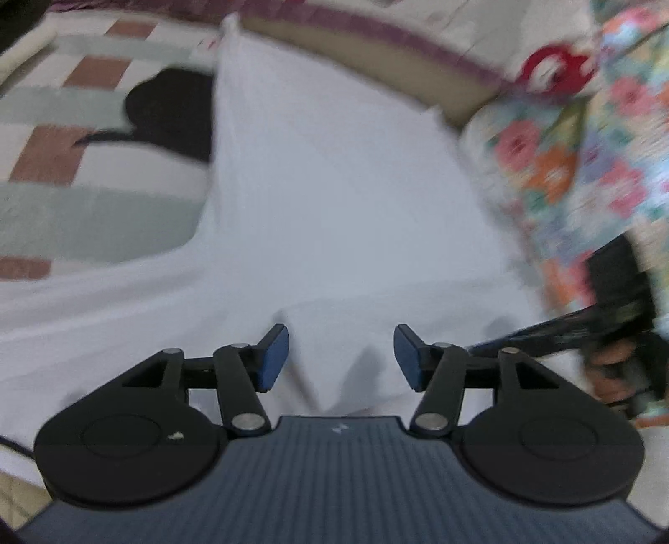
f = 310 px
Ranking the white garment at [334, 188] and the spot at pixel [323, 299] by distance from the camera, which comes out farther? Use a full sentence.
Of the white garment at [334, 188] and the spot at pixel [323, 299], the one farther from the camera is the white garment at [334, 188].
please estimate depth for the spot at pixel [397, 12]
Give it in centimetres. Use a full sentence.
The spot at pixel [397, 12] sits 42.4 centimetres from the camera.
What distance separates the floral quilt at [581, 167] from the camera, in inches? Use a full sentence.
Relative to the camera, the floral quilt at [581, 167] sits at a depth of 24.2 inches.
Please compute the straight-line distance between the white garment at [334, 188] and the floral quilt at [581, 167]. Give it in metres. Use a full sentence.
The estimated distance from the floral quilt at [581, 167] to the white garment at [334, 188] is 0.735 metres.
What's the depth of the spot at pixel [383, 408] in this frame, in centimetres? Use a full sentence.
From the viewpoint of this photo, the spot at pixel [383, 408] is 23.0 centimetres away.
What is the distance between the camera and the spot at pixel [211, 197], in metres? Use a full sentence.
The spot at pixel [211, 197] appears at a camera distance of 0.244 metres.
